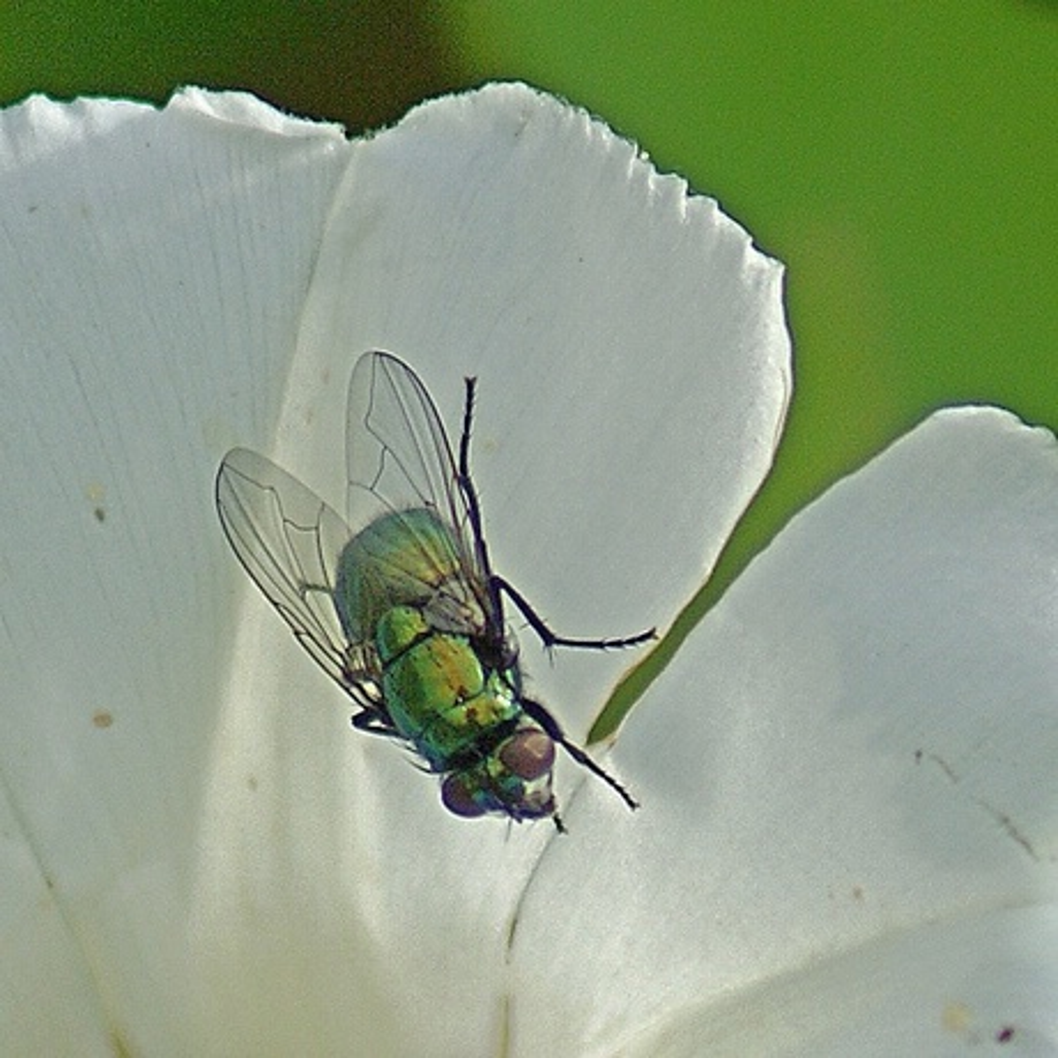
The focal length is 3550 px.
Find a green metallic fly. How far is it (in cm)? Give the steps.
Pixel: (405, 596)
Endpoints: (350, 380), (557, 826)
Size in the image = sqrt((557 - 350)**2 + (826 - 380)**2) = 492 px
True size ~ 1.0 cm
Distance from the camera = focal length * true size / size in the image = 3550 * 1.0 / 492 = 7.2 cm
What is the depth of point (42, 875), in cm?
7.6
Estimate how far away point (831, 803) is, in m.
0.071
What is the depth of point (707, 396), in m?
0.074
